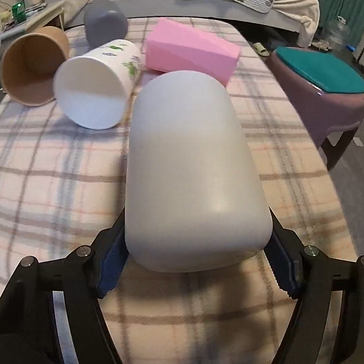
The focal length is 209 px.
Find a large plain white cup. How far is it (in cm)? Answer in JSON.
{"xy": [191, 168], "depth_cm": 8.6}
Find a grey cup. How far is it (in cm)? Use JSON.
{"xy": [105, 24], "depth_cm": 24.0}
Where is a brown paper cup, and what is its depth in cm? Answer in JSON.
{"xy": [33, 70], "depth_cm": 21.2}
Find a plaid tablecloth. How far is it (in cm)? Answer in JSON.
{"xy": [35, 182], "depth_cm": 13.8}
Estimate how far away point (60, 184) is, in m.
0.14
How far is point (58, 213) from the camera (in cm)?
12.7
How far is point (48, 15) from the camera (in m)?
0.71
